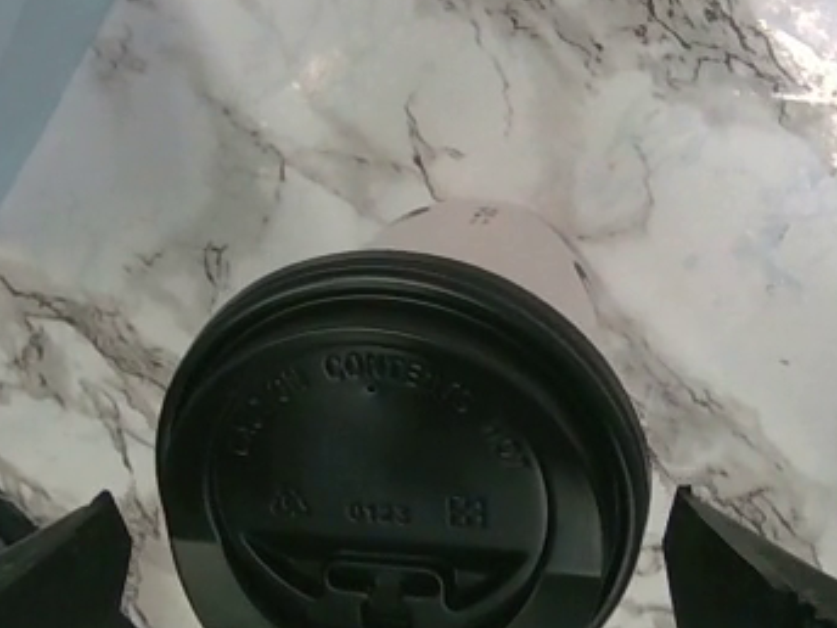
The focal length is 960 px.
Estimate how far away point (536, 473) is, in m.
0.153
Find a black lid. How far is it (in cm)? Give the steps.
Position in the image: (385, 424)
Edge pixels: (158, 456), (643, 521)
Apparent size = √((643 − 158)² + (521 − 456)²) = 489 px
Real size ≈ 8.4 cm
Depth = focal length × real size / apparent size = 960 × 8.4 / 489 = 16.5 cm
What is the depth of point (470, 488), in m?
0.157
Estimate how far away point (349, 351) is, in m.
0.152
